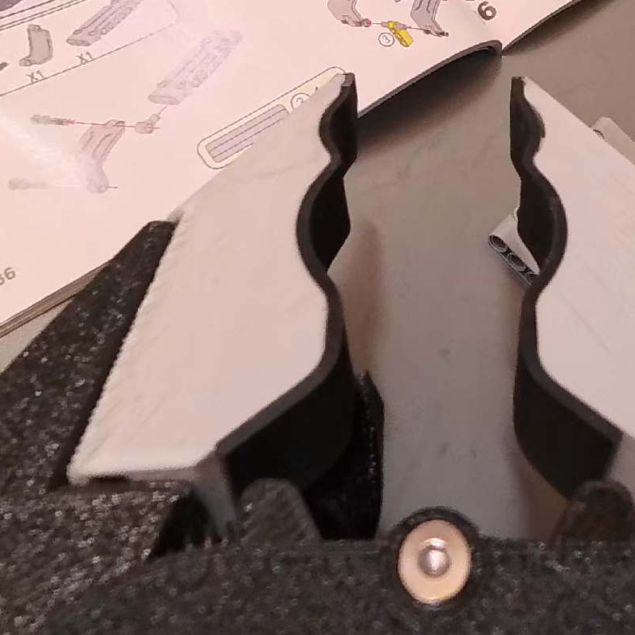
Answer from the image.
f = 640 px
Operator: I'm checking: the spot at pixel column 315, row 3 further than 10 cm from the camera? Yes or no?
Robot: yes
Operator: distance from camera to the spot at pixel column 407, row 520 in cm? Tell me briefly.
Robot: The z-distance from the camera to the spot at pixel column 407, row 520 is 17.0 cm.
Operator: Estimate how far from the lens the spot at pixel column 475, row 502 is. I need it in cm. Tell me briefly.
Robot: The camera is separated from the spot at pixel column 475, row 502 by 17.7 cm.
